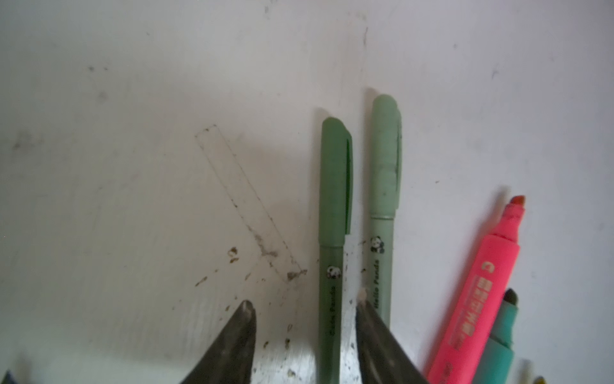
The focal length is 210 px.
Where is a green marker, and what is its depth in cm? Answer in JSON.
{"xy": [384, 186], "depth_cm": 10.5}
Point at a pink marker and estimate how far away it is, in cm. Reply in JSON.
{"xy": [465, 338], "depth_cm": 10.4}
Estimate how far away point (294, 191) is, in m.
0.111
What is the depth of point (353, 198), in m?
0.115
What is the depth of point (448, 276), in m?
0.117
